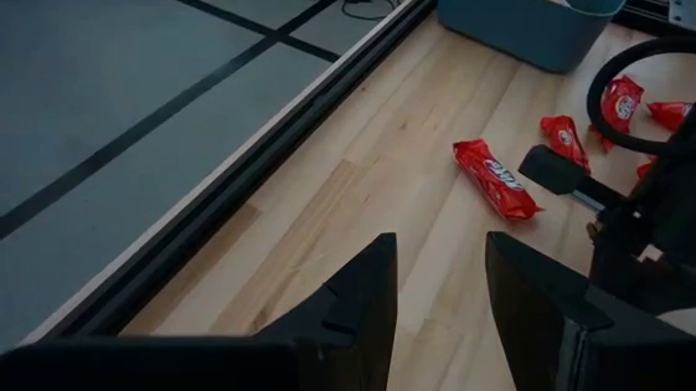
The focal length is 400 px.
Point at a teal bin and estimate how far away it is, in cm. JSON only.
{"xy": [547, 31], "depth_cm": 41.5}
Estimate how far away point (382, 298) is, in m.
0.078
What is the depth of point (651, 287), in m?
0.217
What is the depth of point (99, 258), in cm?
111.9
